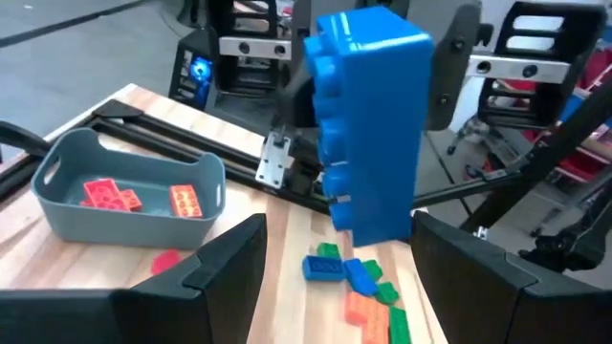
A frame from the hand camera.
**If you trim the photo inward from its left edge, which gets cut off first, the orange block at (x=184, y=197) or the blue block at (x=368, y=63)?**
the orange block

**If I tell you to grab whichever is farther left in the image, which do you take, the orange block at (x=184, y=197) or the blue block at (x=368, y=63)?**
the orange block

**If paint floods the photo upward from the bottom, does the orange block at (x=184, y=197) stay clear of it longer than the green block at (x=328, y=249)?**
yes

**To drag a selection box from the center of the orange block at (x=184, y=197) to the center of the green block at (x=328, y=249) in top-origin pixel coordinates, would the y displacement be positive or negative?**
positive

